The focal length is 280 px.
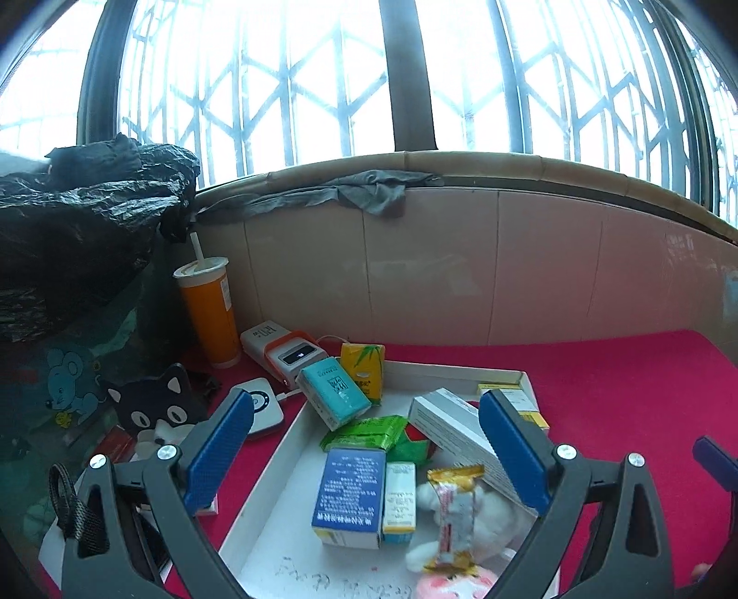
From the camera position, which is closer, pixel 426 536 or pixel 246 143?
pixel 426 536

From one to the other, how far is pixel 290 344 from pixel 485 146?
531 mm

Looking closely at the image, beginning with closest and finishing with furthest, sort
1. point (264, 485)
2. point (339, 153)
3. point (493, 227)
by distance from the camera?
point (264, 485) < point (493, 227) < point (339, 153)

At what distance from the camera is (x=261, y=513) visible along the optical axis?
19.0cm

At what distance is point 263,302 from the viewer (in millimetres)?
467

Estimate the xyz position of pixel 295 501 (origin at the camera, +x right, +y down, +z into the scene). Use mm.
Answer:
(-65, 180, 217)

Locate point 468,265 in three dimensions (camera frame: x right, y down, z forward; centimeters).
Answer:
(14.9, -6.5, 38.7)

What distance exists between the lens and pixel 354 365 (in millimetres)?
309

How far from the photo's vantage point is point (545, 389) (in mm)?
319

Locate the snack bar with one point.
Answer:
(455, 515)

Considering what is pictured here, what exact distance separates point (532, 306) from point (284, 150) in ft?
1.934

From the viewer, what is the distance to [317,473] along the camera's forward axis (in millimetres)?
247

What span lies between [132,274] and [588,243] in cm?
65.9

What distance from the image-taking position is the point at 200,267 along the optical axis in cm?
36.9

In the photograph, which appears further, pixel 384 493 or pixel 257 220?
pixel 257 220

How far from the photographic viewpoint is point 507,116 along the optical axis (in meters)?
0.403

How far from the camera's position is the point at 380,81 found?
1.497ft

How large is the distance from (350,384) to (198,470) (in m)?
0.226
